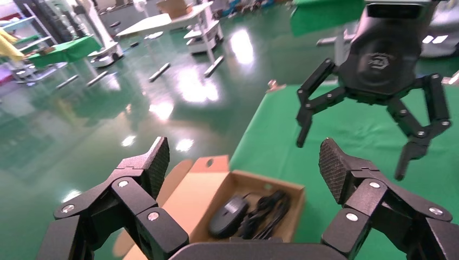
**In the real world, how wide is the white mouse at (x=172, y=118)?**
Can't see any white mouse

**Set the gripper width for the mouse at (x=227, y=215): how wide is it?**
5.5 cm

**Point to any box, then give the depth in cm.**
(x=270, y=183), 51.4 cm

